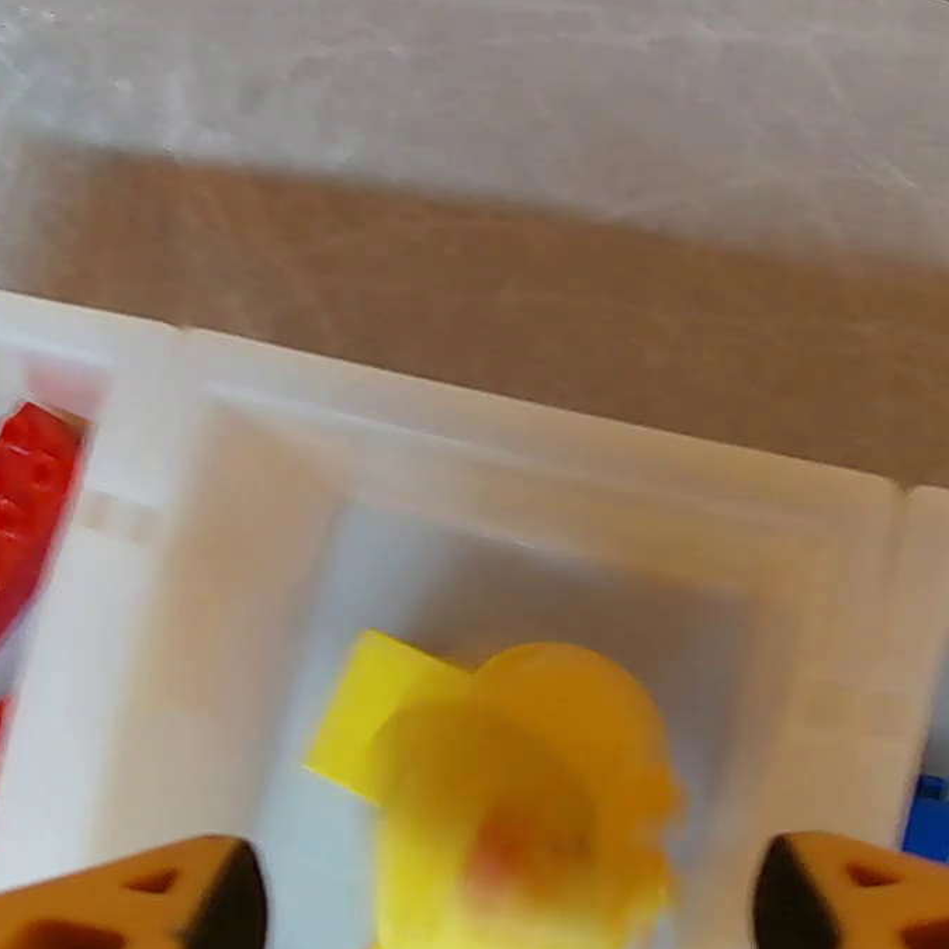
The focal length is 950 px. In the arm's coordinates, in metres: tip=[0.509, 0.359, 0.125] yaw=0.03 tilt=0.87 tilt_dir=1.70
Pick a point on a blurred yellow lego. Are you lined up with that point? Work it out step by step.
Blurred yellow lego: pixel (519, 823)
Spot straight below the gripper: (537, 826)
Gap right in the image ≈ -0.003 m
Gap up in the image ≈ 0.000 m
Image right, in the arm's axes = (cos(yaw), sin(yaw)) = (cos(0.03), sin(0.03)) = (1.000, 0.030)
Image up, in the arm's axes = (-sin(yaw), cos(yaw)) = (-0.030, 1.000)
Move = gap right × image right + gap up × image up = -0.003 × (1.000, 0.030) + 0.000 × (-0.030, 1.000) = (-0.003, 0.000) m
Goal = tip + move = (0.509, 0.359) + (-0.003, 0.000) = (0.506, 0.359) m
Length of the move = √((-0.003)² + 0.000²) = 0.003 m
Lined up (within 0.02 m)? 0.003 < 0.02, so yes
